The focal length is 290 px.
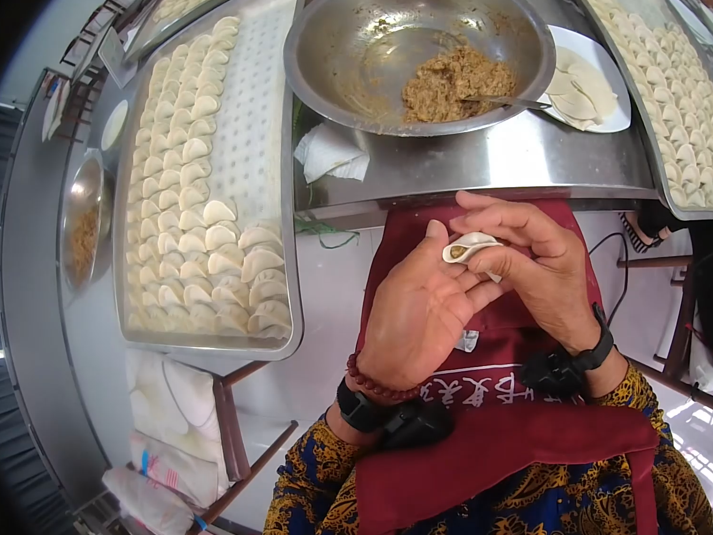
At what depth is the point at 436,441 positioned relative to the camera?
19.8 centimetres

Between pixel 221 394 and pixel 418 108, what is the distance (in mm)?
686

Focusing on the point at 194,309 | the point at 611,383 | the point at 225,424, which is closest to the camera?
the point at 611,383

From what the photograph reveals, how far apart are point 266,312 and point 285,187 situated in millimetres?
131

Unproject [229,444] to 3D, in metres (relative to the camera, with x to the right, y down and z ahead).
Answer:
(-0.342, 0.439, 0.595)

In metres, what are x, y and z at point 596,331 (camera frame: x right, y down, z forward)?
(0.199, 0.054, 0.179)

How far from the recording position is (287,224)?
0.27 meters

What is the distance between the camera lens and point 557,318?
181 millimetres

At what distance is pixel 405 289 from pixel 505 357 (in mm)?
140

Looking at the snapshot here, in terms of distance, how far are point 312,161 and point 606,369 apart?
0.37 metres

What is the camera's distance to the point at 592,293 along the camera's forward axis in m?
0.30

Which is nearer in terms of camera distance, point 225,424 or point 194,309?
point 194,309

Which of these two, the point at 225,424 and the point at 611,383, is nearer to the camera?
the point at 611,383

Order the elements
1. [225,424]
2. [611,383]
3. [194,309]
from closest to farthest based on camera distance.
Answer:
[611,383] < [194,309] < [225,424]

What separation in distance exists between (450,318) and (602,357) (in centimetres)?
14.9

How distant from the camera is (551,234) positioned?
0.17 m

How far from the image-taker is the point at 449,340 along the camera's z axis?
219mm

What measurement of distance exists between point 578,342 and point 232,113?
495mm

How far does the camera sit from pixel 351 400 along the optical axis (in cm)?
22.1

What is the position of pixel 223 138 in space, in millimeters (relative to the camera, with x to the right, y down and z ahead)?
(-194, -180, 355)

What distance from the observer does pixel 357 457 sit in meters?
0.23

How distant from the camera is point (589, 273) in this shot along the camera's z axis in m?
0.32
